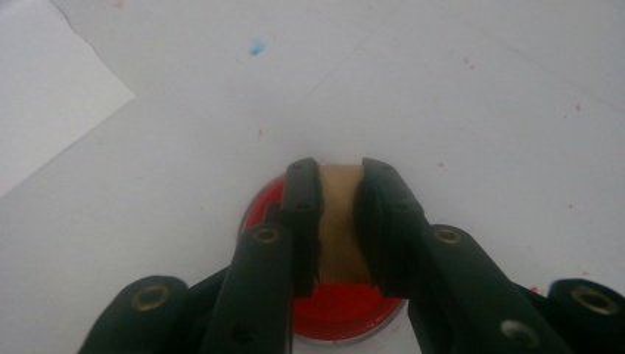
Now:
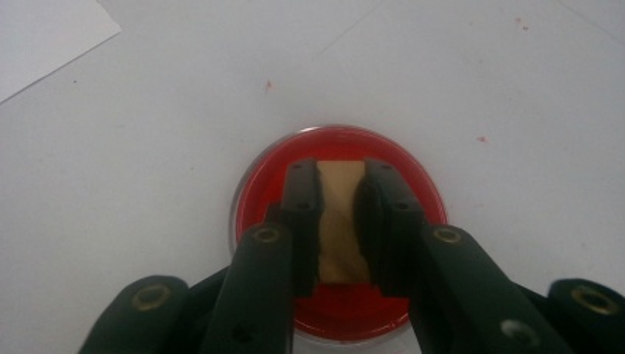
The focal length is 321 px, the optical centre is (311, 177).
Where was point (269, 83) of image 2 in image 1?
[261, 131]
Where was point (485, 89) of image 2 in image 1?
[442, 121]
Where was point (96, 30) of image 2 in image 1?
[115, 98]
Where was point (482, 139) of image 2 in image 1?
[441, 164]
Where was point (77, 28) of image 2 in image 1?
[100, 98]
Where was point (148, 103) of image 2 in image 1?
[162, 157]
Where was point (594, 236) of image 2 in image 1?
[539, 238]
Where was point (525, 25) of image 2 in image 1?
[472, 64]
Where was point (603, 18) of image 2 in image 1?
[535, 54]
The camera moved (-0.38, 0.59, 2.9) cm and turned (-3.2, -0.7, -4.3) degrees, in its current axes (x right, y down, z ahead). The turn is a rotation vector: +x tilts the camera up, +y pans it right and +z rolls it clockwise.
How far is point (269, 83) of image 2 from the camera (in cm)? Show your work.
Match in image 1: (261, 131)
Lens distortion: small
With the camera's turn undone = (261, 131) rotated by (3.2, 0.7, 4.3) degrees = (269, 109)
Disparity in y = 109 - 83 = 26 px
Pixels from centre = 109 - 177 = -68 px
Depth = (focal length * move down - pixels from centre * move ahead) / disparity = (321 * 0.59 - (-68) * 2.9) / 26 = (189.39 - (-197.2)) / 26 = 386.59 / 26 = 14.9 cm
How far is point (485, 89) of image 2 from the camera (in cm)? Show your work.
Match in image 1: (442, 121)
Lens distortion: small
With the camera's turn undone = (442, 121) rotated by (3.2, 0.7, 4.3) degrees = (453, 112)
Disparity in x = 453 - 485 = -32 px
Pixels from centre = 453 - 311 = 142 px
Depth = (focal length * move right - pixels from centre * move ahead) / disparity = (321 * (-0.38) - 142 * 2.9) / (-32) = (-121.98 - 411.8) / (-32) = -533.78 / (-32) = 16.7 cm
